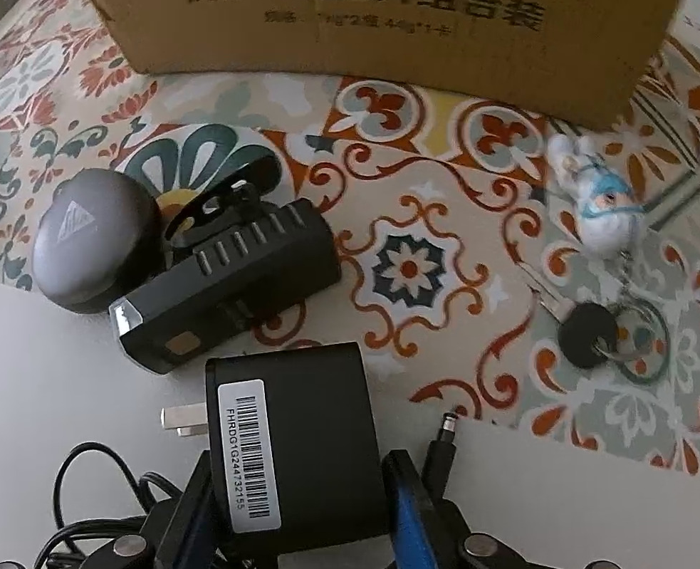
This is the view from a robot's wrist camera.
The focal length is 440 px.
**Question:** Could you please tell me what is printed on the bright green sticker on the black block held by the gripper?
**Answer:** The sticker is white, with a barcode.

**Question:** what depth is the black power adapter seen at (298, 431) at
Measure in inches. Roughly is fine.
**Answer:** Approx. 4 inches

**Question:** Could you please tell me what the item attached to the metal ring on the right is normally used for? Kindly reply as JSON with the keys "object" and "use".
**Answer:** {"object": "key", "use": "opening and closing a lock"}

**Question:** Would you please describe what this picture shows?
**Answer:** A gripper holds a black power adapter over a table with a colourful patterned covering, where a grey rounded object, a black ridged device, a key with a white figurine keychain and a cardboard box also sit.

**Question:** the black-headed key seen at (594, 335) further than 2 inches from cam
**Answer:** Yes

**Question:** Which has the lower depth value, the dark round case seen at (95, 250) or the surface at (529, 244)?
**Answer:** The dark round case seen at (95, 250)

